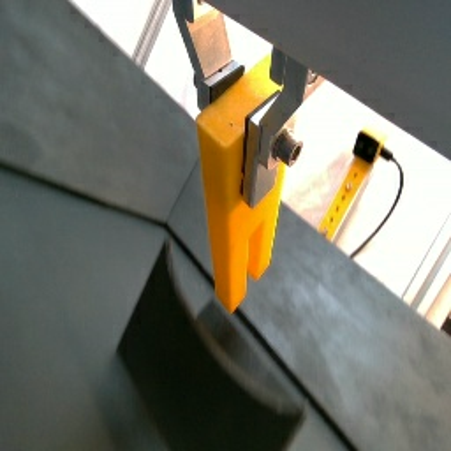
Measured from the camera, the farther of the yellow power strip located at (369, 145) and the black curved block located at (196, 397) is the yellow power strip.
